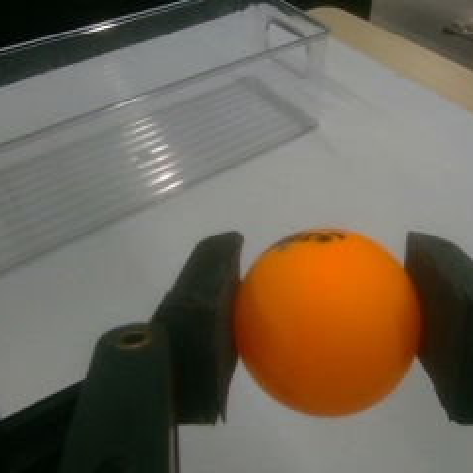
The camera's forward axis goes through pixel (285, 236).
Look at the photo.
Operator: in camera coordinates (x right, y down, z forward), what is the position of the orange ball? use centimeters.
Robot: (0.7, 1.2, 7.2)
